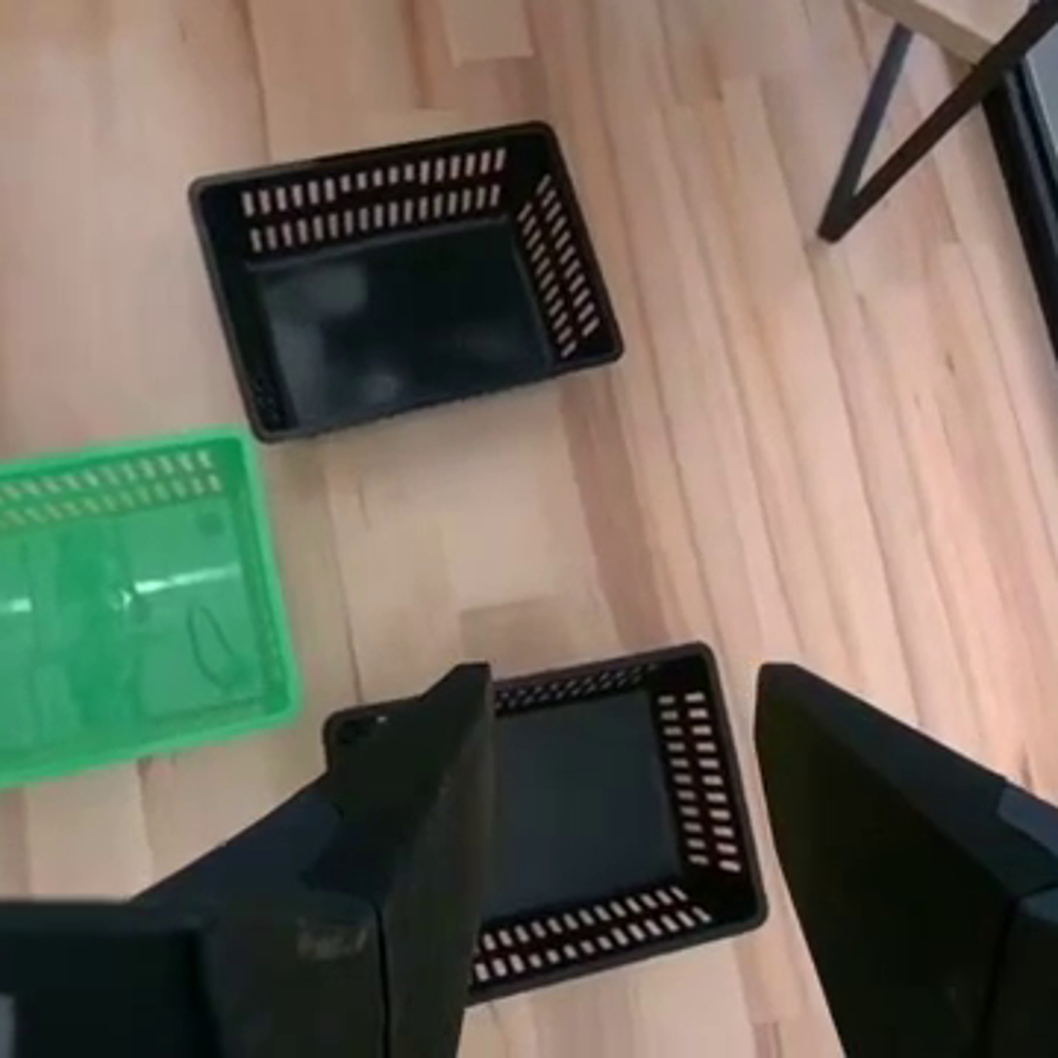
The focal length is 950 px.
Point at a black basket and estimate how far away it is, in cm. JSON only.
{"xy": [395, 254], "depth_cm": 44.4}
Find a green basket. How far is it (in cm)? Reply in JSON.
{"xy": [48, 589], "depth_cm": 38.5}
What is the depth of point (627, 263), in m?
0.468
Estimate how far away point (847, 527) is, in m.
0.466
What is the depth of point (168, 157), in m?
0.430
